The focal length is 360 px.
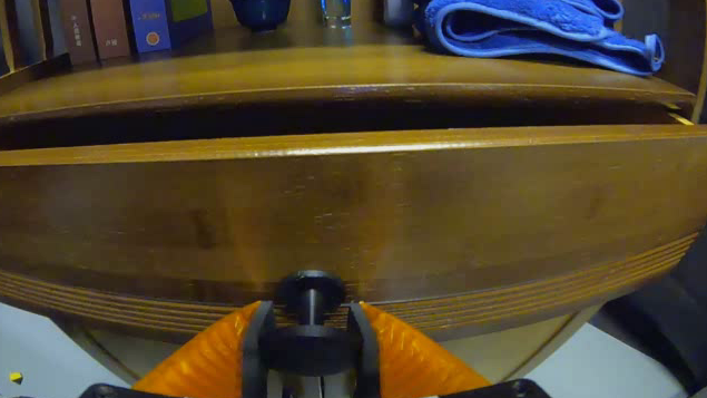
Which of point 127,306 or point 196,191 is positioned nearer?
point 196,191

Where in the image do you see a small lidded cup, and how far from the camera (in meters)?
(262,6), 0.320 meters

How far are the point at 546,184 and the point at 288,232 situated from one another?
0.101 m

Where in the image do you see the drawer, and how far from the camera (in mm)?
(316, 216), 127 mm

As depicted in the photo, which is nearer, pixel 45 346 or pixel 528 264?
pixel 528 264

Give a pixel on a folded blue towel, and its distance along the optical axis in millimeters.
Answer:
[529,16], 181 millimeters

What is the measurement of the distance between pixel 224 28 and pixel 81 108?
35.7 centimetres

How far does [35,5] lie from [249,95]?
0.313 metres

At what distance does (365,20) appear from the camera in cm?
42.9

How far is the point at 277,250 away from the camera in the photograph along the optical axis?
0.135m

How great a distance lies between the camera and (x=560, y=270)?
0.164m

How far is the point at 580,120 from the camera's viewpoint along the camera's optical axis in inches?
6.36

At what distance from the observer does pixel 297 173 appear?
115mm

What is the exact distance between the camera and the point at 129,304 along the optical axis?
0.149m

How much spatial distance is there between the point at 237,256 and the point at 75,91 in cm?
15.8

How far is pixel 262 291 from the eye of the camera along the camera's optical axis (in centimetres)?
14.8

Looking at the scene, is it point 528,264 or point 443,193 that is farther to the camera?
point 528,264

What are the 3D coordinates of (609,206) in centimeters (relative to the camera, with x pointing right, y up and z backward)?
(12.2, -0.8, -14.2)

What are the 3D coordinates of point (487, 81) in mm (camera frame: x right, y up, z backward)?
(63, 60, -153)

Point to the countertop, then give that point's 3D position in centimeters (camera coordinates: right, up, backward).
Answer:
[306, 73], at (-2.2, 6.9, -16.5)

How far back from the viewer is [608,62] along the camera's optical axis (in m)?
0.193
